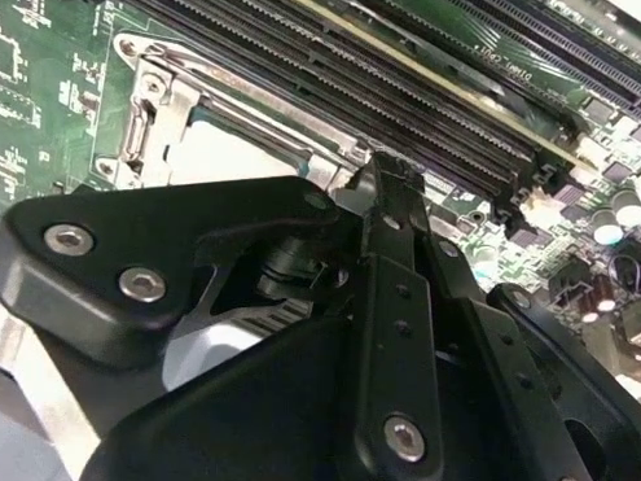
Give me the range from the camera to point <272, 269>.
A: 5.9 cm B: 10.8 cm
B: 10.8 cm
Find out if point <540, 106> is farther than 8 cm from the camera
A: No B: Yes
B: Yes
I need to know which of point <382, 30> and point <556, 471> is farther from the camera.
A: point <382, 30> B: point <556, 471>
A: point <382, 30>
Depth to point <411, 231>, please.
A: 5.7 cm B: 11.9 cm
B: 11.9 cm
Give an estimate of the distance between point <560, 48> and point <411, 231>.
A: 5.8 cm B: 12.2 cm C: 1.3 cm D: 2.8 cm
A: 5.8 cm
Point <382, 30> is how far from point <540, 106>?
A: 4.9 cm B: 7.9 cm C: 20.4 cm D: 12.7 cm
A: 4.9 cm
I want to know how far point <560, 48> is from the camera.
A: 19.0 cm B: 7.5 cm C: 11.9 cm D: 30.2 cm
C: 11.9 cm
